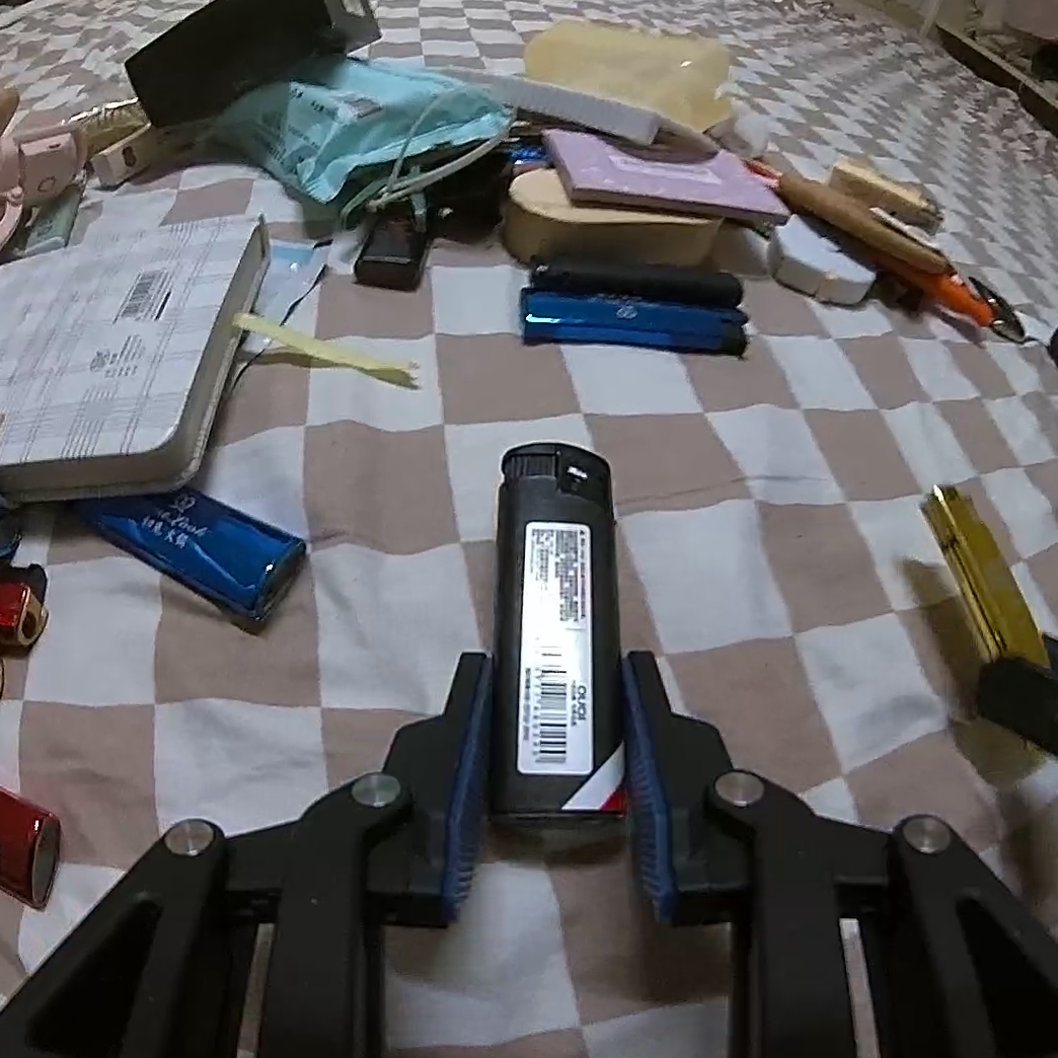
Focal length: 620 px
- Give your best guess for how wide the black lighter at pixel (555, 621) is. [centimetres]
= 2.4
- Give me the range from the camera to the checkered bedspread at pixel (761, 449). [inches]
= 7.2
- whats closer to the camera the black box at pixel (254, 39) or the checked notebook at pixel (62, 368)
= checked notebook
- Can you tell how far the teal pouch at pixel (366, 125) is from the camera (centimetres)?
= 20.0
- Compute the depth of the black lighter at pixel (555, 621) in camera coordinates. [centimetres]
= 11.5
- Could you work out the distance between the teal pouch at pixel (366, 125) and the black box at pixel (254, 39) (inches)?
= 3.1
